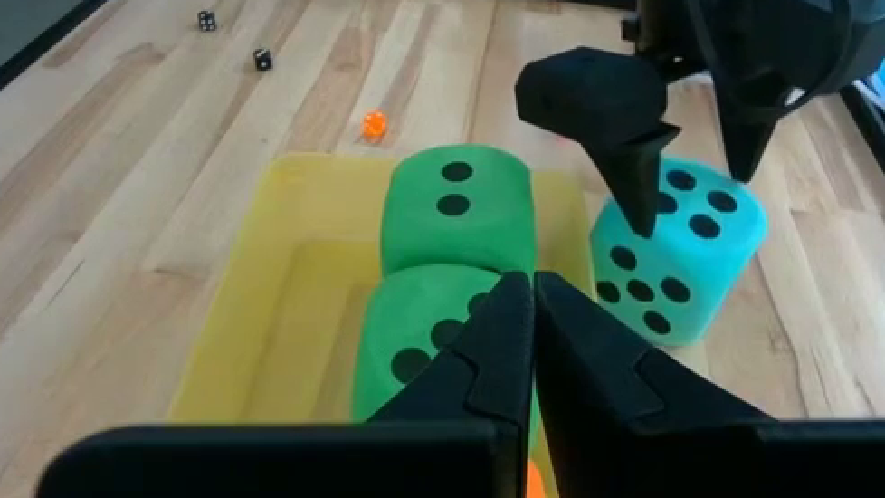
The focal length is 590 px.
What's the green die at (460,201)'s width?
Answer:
7.4 cm
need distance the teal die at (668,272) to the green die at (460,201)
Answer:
11.9 cm
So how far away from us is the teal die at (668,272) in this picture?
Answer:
31.5 cm
